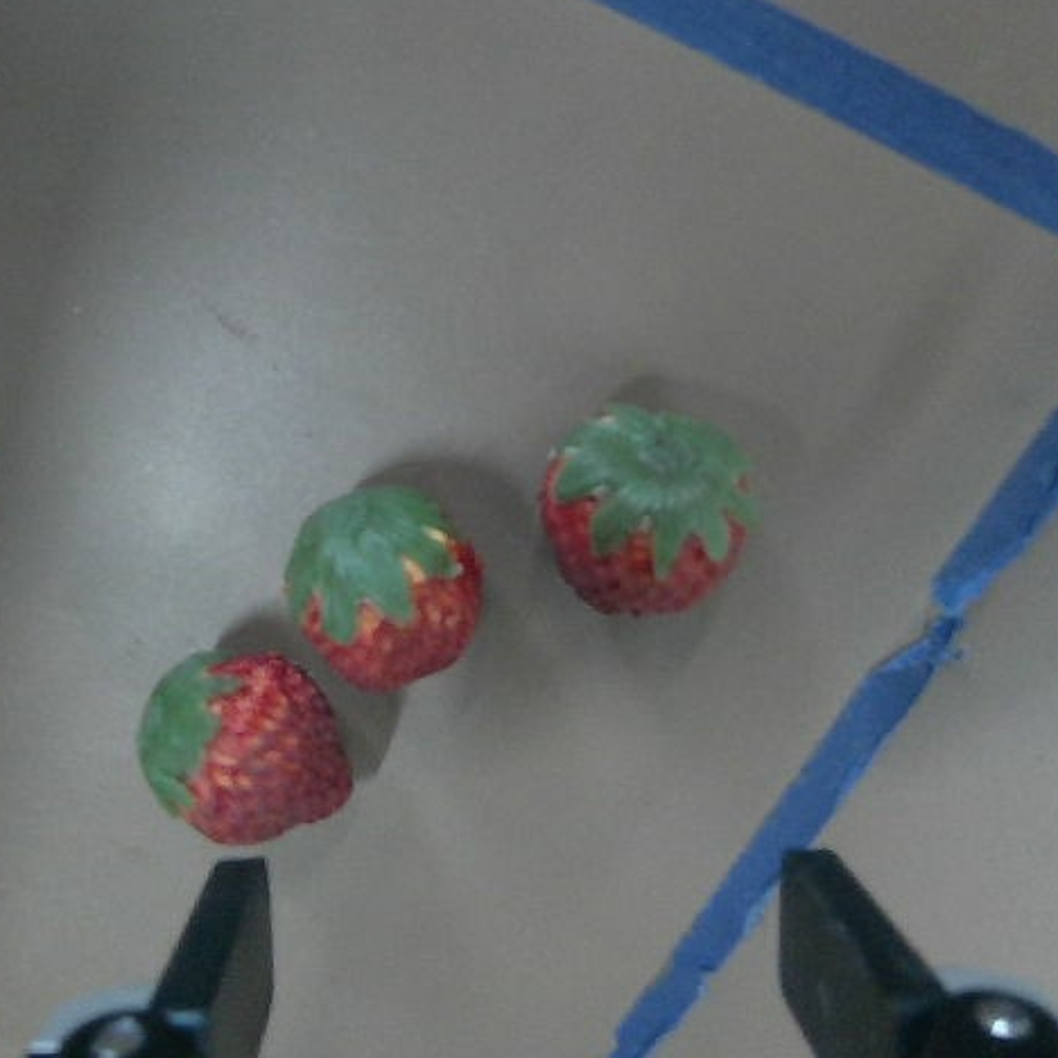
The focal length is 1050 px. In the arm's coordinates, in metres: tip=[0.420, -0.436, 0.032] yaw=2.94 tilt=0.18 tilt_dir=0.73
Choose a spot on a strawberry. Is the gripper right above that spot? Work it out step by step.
Strawberry: pixel (240, 747)
Where the gripper would land: (529, 787)
Offset right in the image ≈ -0.044 m
Offset up in the image ≈ 0.021 m
Image right, in the arm's axes = (cos(yaw), sin(yaw)) = (cos(2.94), sin(2.94)) = (-0.980, 0.200)
Image up, in the arm's axes = (-sin(yaw), cos(yaw)) = (-0.200, -0.980)
Move = offset right × image right + offset up × image up = -0.044 × (-0.980, 0.200) + 0.021 × (-0.200, -0.980) = (0.039, -0.029) m
Goal = tip + move = (0.420, -0.436) + (0.039, -0.029) = (0.459, -0.465) m
Distance to move = √(0.039² + (-0.029)²) = 0.049 m
Lined up (within 0.02 m)? 0.049 ≥ 0.02, so no
